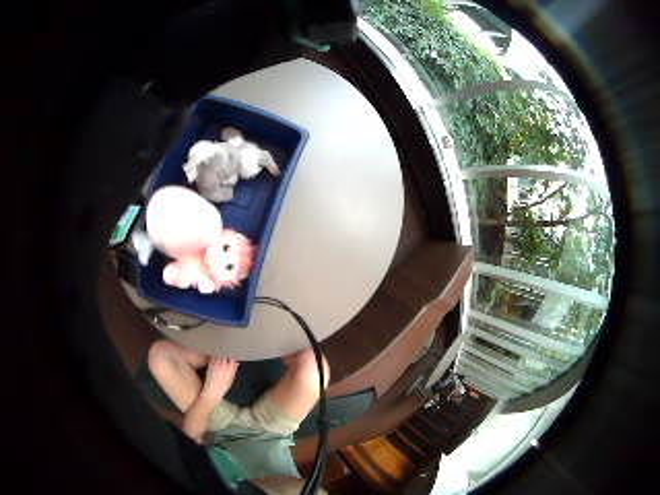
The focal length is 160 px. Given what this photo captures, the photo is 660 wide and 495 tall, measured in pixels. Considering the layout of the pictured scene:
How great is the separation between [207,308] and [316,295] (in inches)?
10.73

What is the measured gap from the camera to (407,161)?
48.06 inches

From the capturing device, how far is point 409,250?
1315mm

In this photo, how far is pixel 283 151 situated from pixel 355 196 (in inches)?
8.95

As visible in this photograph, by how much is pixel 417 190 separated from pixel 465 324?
97.27 inches

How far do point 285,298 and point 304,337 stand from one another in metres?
0.15

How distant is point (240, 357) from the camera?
32.9 cm

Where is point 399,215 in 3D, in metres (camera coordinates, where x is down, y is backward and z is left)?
(-0.081, -0.518, -0.224)

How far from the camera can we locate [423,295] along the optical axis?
86.1cm

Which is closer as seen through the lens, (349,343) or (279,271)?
(279,271)

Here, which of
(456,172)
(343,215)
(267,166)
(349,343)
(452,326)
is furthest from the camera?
(452,326)

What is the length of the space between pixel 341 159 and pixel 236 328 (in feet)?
1.75

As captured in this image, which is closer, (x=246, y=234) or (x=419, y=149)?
(x=246, y=234)

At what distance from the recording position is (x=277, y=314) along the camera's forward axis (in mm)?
371

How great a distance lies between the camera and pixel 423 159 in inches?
41.27

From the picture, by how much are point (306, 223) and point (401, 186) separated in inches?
14.22

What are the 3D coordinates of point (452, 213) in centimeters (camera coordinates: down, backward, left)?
(-20.5, -106.3, -95.4)

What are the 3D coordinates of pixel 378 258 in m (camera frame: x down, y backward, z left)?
(0.066, -0.499, -0.143)

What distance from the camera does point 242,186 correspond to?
29.4 cm

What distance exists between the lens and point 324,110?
35.8 centimetres

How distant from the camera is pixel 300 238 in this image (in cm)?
37.8

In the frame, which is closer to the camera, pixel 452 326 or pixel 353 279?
pixel 353 279

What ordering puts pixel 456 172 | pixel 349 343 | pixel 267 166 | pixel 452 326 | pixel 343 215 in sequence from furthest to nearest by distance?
pixel 452 326
pixel 456 172
pixel 349 343
pixel 343 215
pixel 267 166
